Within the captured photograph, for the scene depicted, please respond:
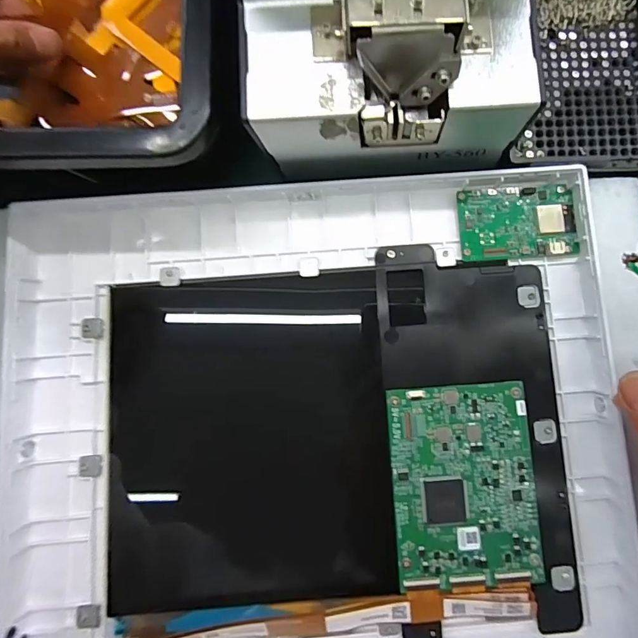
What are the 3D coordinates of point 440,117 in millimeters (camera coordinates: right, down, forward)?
(52, -87, 169)

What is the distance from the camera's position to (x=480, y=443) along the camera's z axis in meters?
0.215

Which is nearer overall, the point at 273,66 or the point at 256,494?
the point at 273,66

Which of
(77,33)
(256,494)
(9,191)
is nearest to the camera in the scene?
(77,33)

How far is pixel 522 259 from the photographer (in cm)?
21.9

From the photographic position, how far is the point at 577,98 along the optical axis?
215mm

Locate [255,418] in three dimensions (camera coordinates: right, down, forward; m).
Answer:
(-0.058, 0.094, 0.457)

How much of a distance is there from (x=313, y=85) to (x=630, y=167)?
0.184m

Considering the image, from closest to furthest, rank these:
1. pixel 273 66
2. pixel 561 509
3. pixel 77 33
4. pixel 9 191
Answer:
pixel 273 66
pixel 561 509
pixel 77 33
pixel 9 191

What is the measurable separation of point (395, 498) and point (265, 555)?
262 millimetres

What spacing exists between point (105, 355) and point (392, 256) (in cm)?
16.3

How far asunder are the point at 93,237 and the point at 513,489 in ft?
0.837

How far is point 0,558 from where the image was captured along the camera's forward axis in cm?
24.1

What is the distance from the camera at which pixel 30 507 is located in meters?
0.257

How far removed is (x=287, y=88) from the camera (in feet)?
0.558

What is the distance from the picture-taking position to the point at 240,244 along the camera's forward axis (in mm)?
245

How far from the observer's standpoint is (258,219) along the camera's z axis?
0.242 metres

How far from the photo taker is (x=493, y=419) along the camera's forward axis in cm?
21.5

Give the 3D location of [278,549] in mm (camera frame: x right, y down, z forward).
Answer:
(-32, 208, 437)

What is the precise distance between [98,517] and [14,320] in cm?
10.9

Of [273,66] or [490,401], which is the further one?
[490,401]

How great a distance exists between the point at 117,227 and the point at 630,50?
1.015 feet

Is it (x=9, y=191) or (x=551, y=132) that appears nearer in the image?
(x=551, y=132)
